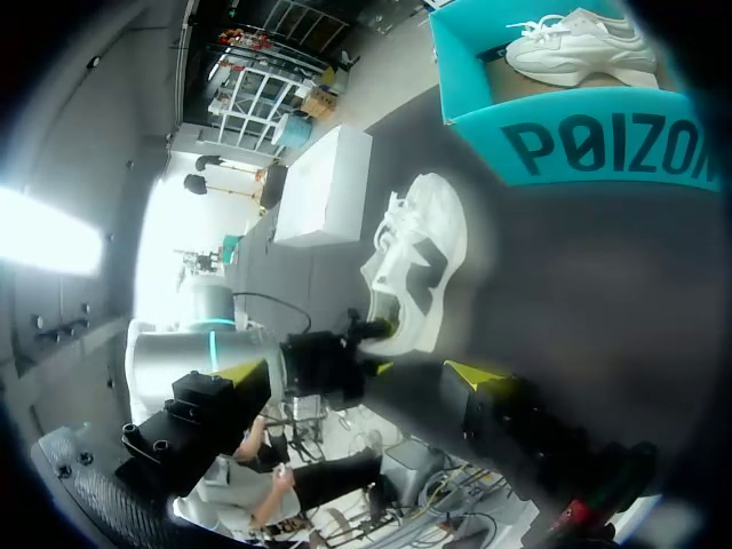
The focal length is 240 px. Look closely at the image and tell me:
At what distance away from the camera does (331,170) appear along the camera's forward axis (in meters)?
0.507

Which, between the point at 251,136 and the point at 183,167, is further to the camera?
the point at 251,136

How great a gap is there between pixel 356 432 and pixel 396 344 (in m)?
1.746

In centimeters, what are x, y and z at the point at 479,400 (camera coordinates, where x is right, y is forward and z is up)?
(4.5, 7.3, -4.7)

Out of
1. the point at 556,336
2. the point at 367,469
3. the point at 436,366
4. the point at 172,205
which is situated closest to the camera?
the point at 556,336

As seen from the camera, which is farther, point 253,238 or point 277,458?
point 277,458

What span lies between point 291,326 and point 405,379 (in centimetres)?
57.4

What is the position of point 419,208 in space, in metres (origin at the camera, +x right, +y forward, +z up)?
(0.088, 0.335, 0.098)

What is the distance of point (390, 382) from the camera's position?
1.406ft

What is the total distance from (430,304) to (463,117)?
25.7 cm

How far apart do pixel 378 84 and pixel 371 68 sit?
0.489 m

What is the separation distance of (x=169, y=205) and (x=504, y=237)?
4992mm

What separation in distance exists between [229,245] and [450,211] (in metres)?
2.950

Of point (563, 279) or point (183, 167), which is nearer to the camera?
point (563, 279)

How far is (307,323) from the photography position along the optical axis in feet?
2.456

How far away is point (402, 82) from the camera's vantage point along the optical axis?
5.328ft

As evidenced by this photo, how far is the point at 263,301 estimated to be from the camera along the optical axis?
1235 millimetres

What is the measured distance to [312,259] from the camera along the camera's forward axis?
0.764 meters

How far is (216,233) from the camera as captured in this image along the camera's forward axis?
391.2 cm

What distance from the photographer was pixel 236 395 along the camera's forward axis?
2.93 inches

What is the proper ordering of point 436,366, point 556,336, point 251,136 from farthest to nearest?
point 251,136 → point 436,366 → point 556,336

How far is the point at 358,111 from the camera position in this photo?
214.8cm

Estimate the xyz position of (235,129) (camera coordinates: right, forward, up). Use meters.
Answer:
(-2.516, 3.793, 2.977)
